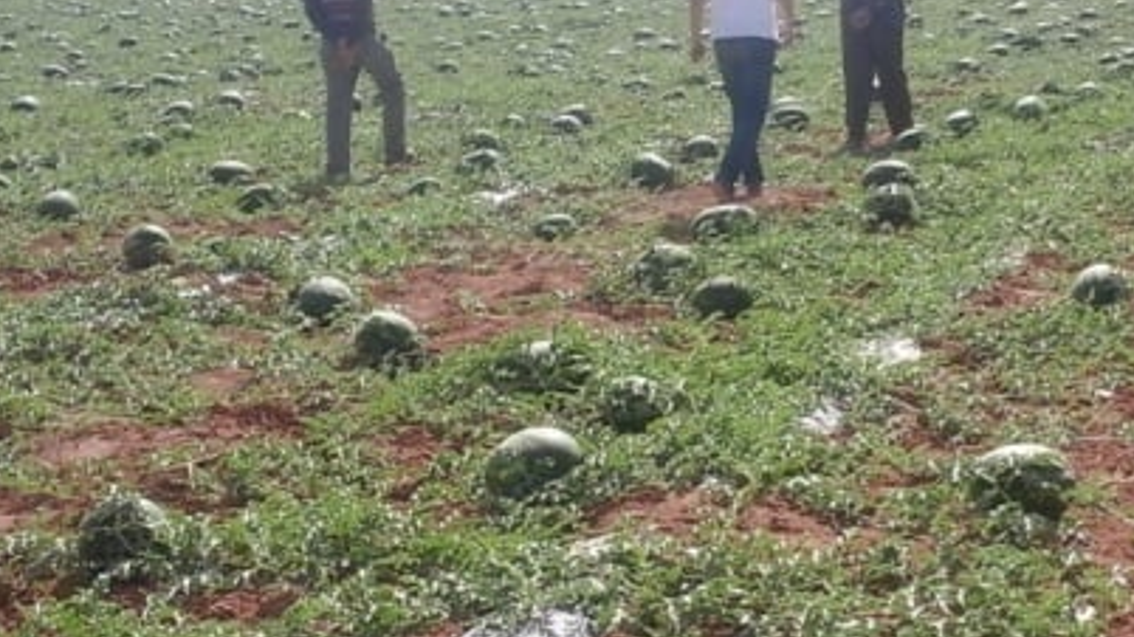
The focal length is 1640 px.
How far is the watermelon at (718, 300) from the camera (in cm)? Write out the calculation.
Opposite edges: (689, 296), (755, 299)
Physical size ≈ 37.1 cm
Size in the image = √((755 - 689)² + (299 - 296)²) = 66 px
Distance from the camera = focal length × physical size / size in the image = 1640 × 37.1 / 66 = 921.9 cm
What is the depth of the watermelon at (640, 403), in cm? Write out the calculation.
Opposite edges: (599, 403), (673, 403)
Physical size ≈ 33.2 cm
Size in the image = 673 - 599 = 74 px
Distance from the camera = focal length × physical size / size in the image = 1640 × 33.2 / 74 = 735.8 cm
